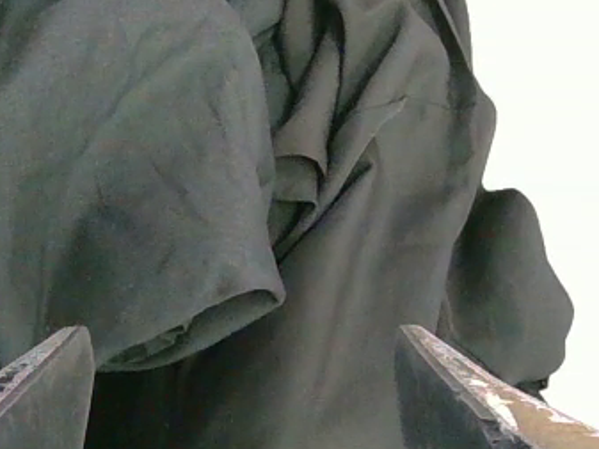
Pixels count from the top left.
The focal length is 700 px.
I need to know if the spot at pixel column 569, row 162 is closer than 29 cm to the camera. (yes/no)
No
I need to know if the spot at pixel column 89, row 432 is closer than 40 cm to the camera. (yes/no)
Yes
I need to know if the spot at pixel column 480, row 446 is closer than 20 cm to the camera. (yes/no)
Yes
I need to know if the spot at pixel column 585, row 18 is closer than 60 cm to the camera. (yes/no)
Yes
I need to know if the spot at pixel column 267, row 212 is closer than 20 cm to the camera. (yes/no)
No
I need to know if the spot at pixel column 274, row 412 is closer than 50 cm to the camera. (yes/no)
Yes
